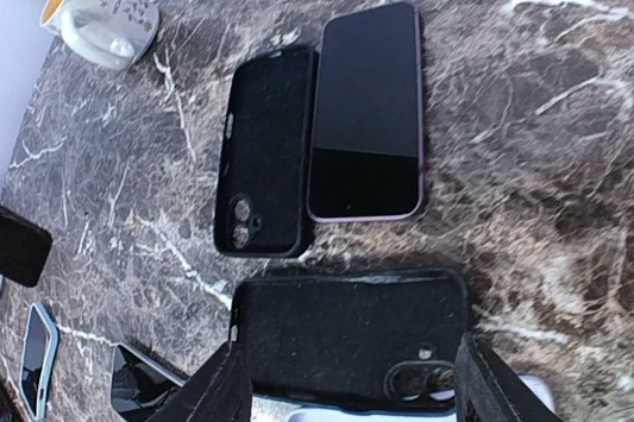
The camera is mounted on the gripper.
Prompt: Suppose you drive the end effector forward by 4 in. Would you still come up short of the black phone case located at (261,214)? Reply YES or NO.
Response: YES

Prompt: How far are the pincers' tips from the mug?
Response: 16.0 in

Prompt: Side offset from my fingertips to the black phone case located at (261,214)?
Response: Left 2.4 in

